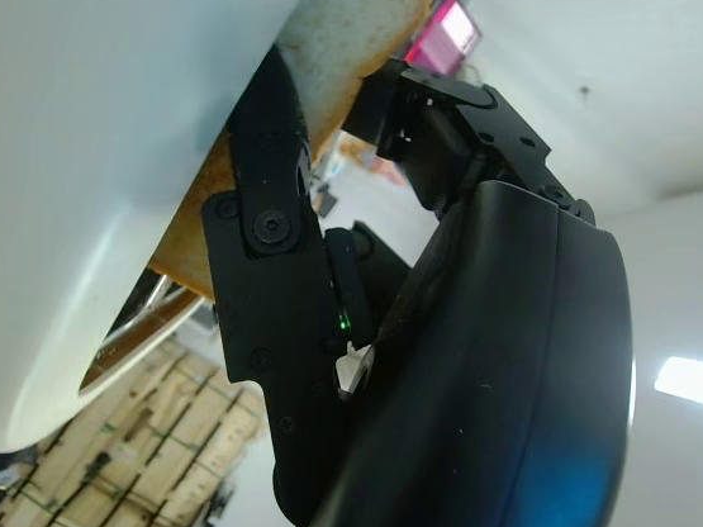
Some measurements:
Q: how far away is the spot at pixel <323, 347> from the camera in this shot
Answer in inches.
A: Its depth is about 2.9 inches.
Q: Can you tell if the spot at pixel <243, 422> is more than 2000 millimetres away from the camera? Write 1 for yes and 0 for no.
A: 1
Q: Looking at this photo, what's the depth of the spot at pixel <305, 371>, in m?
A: It's roughly 0.072 metres from the lens.
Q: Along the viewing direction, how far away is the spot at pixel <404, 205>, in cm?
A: I'd estimate 484.7 centimetres.
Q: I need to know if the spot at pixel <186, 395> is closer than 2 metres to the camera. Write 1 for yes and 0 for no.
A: 0
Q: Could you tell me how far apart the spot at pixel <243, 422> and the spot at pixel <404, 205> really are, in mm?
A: Around 3062 millimetres, point to point.
